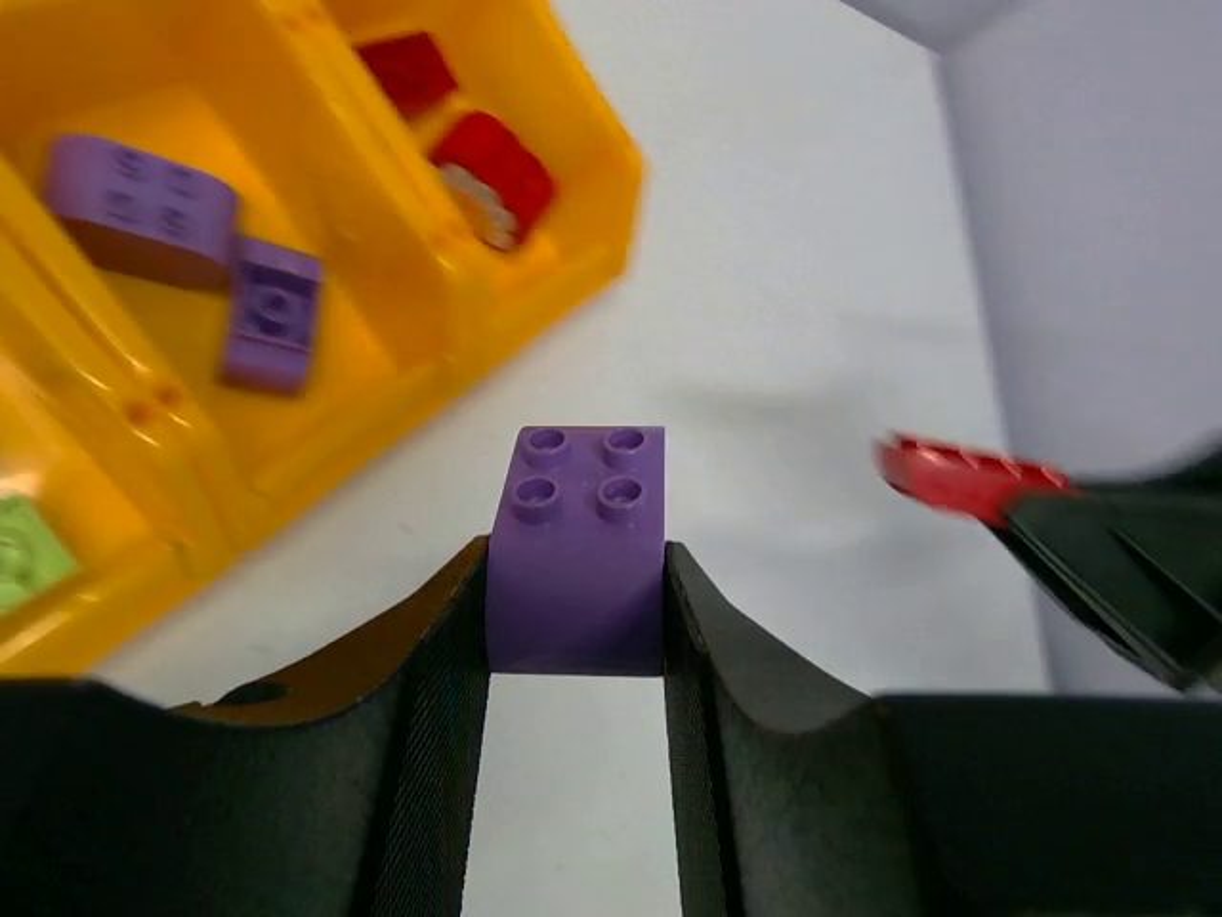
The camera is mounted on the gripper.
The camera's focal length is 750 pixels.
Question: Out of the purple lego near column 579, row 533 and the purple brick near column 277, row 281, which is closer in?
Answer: purple lego

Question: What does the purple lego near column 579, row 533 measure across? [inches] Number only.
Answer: 1.2

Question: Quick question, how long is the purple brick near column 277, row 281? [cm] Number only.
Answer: 5.7

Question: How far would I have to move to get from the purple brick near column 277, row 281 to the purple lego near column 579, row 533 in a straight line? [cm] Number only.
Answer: 22.6

